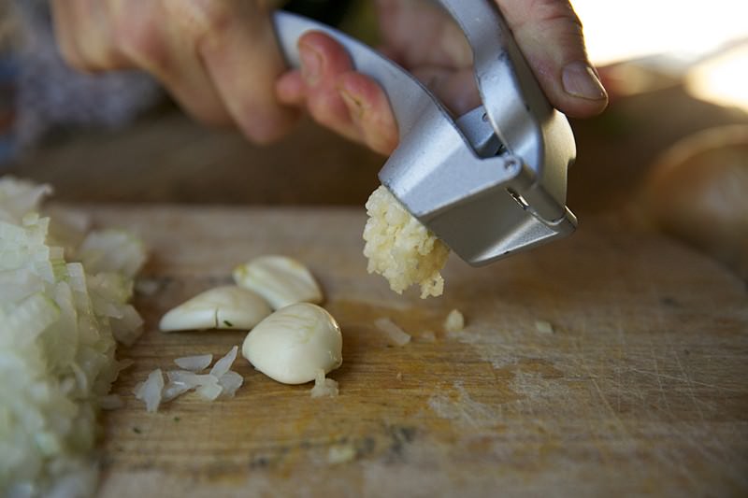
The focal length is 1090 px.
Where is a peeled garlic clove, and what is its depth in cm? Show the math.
Position in the image: (218, 310)
Endpoints: (161, 319), (266, 303)
Size in the image = √((266 − 161)² + (319 − 303)²) = 106 px
Physical size ≈ 2.8 cm
Distance from the camera = focal length × physical size / size in the image = 1090 × 2.8 / 106 = 28.8 cm
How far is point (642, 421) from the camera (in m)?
0.258
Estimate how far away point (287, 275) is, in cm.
30.8
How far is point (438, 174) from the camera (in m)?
0.256
